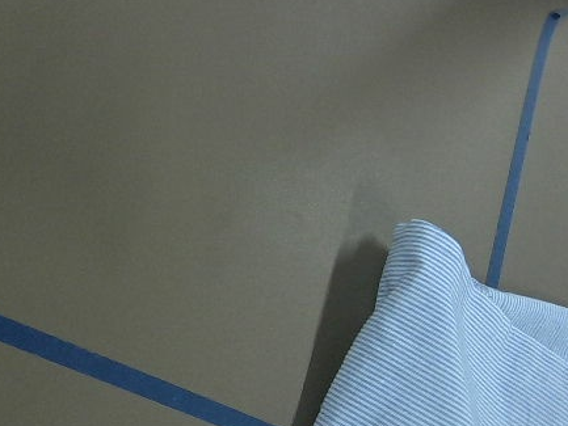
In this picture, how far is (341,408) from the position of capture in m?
0.289

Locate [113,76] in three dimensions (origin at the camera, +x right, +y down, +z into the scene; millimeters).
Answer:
(-82, -65, 290)

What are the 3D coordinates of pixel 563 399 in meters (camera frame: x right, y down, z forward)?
(0.170, 0.114, 0.381)

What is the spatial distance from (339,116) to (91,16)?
0.143 metres

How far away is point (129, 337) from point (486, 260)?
0.225m

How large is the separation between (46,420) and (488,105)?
32.3cm

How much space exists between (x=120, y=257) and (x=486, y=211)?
23.2 centimetres

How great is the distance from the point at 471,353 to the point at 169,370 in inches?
6.71

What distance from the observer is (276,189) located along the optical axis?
1.052ft

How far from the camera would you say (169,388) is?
0.271 meters

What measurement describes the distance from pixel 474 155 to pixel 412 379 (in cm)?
15.8

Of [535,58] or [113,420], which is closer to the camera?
[113,420]

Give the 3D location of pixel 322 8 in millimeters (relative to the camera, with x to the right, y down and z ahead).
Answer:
(22, -118, 361)

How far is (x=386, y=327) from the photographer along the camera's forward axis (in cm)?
30.6

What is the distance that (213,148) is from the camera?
12.11 inches

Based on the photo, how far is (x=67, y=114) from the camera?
275 millimetres

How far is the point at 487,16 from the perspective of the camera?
427 millimetres

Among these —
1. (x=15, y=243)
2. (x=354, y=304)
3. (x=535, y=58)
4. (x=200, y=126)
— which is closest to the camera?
(x=15, y=243)

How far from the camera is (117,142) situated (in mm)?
283

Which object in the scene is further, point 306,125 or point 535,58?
point 535,58

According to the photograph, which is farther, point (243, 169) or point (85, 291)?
point (243, 169)

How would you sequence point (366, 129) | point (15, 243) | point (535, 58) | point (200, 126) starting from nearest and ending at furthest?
point (15, 243)
point (200, 126)
point (366, 129)
point (535, 58)

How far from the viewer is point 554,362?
0.385m
